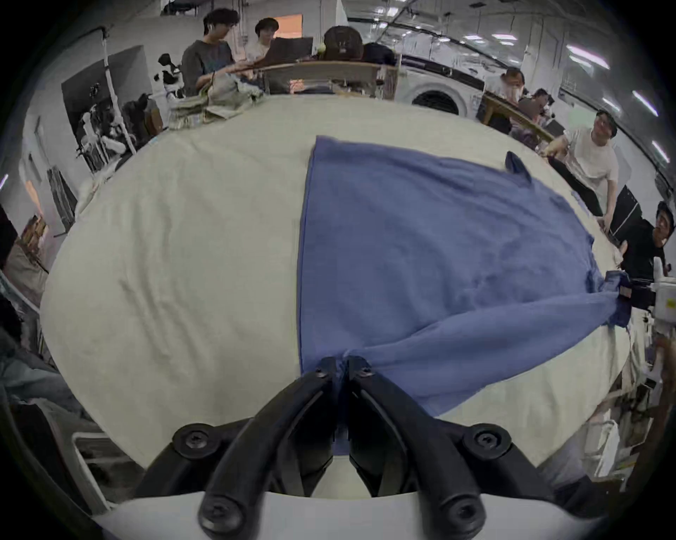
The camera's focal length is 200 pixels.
1. Length of the straight line joining the point at [428, 131] and the point at [320, 342]?
A. 0.520 m
B. 0.931 m
A
2. quick q: the point at [233, 282] under 0.38 m from the cam?
A. No
B. Yes
B
3. Depth-wise, the point at [369, 114] or the point at [320, 342]: which comes first?
A. the point at [369, 114]
B. the point at [320, 342]
B
4. What's the as-the-crow-flies distance from the point at [233, 282] to the point at [449, 280]?
A. 0.072 m
B. 0.116 m
C. 0.045 m
D. 0.186 m
D
5. What's the distance to the point at [254, 191] from the camera position?
A. 0.139 m
B. 0.214 m
C. 0.328 m
D. 0.504 m
B
6. At what distance from the camera does the point at [428, 131] appear?
A. 0.382 m
B. 0.597 m
A
7. what is distance of the point at [449, 280] to the camera
A. 0.330 m
B. 0.680 m
C. 0.161 m
C
8. Where along the depth axis is the point at [477, 227], counting from the camera?
A. 0.199 m
B. 0.093 m
C. 0.425 m
D. 0.910 m
A
